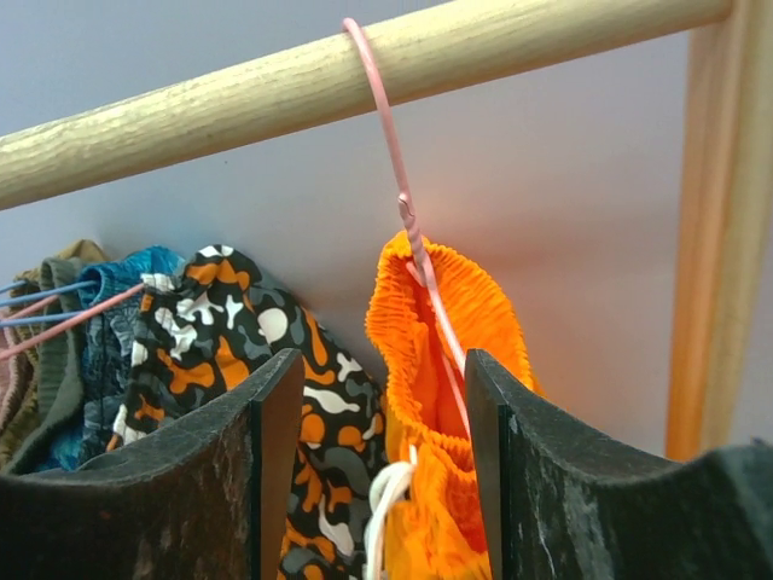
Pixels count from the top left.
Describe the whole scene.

A bright orange garment with a white drawstring hangs from a pink hanger on a wooden rail, in front of a plain pale wall. To the left are more clothes, including a dark one with an orange and white pattern, and the ends of pink and blue hangers. Two black gripper fingers reach in from the bottom of the view.

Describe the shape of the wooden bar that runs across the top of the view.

It is a long, straight, rounded rod.

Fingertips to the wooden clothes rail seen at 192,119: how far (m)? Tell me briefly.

It measures 0.118 m.

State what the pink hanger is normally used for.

It is normally used for hanging up clothes.

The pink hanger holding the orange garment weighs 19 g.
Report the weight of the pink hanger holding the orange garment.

It weighs 19 g.

